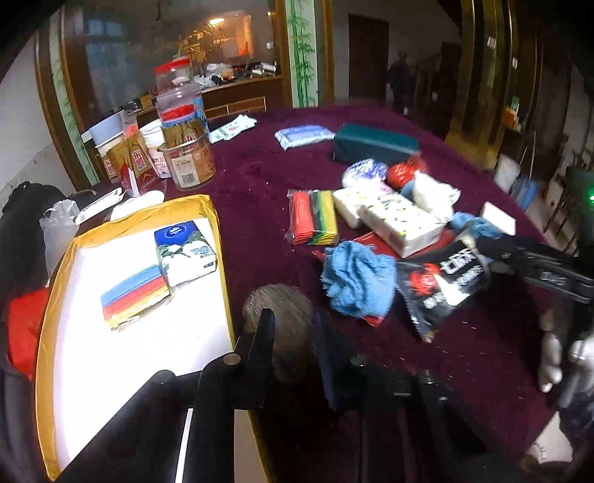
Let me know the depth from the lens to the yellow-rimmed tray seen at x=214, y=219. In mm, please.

221mm

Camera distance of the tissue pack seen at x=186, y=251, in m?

0.204m

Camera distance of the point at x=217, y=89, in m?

0.874m

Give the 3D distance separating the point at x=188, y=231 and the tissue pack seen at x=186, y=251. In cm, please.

3.3cm

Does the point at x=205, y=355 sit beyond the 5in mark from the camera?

yes

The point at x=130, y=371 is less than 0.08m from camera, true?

no

